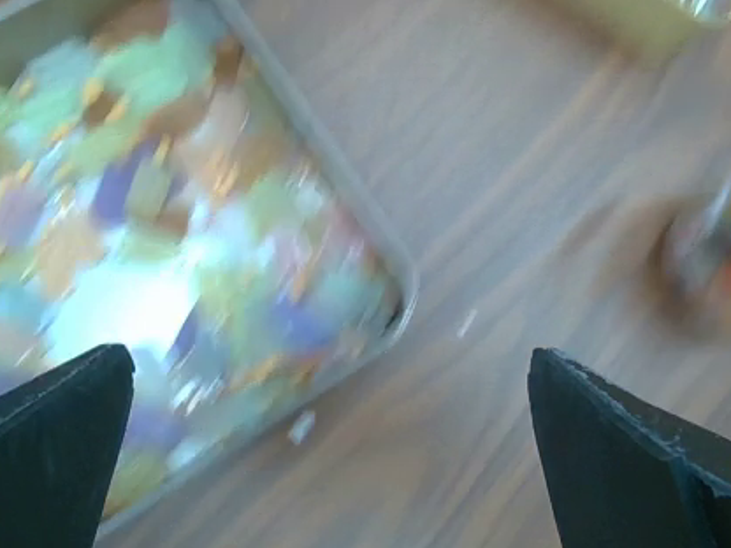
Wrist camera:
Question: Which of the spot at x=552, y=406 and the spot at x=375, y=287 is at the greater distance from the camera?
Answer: The more distant is the spot at x=375, y=287.

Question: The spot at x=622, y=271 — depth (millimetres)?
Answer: Roughly 319 millimetres.

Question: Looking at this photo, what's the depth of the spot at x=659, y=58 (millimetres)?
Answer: Roughly 327 millimetres.

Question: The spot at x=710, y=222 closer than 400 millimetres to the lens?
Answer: Yes.

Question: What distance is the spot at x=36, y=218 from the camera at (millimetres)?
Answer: Close to 301 millimetres.

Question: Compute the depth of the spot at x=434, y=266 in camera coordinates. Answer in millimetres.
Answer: It's roughly 314 millimetres from the lens.

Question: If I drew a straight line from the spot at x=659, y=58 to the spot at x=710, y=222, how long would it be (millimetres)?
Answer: My estimate is 93 millimetres.

